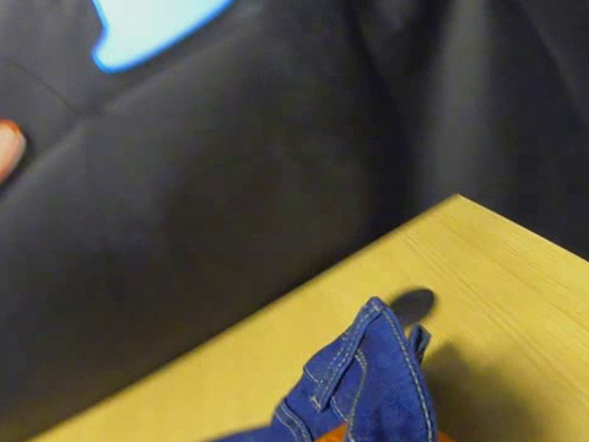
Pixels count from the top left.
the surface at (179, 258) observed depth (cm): 46.2
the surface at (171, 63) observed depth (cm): 39.8
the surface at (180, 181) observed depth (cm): 43.7
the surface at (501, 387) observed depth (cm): 21.7
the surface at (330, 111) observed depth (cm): 45.5
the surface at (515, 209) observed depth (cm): 53.9
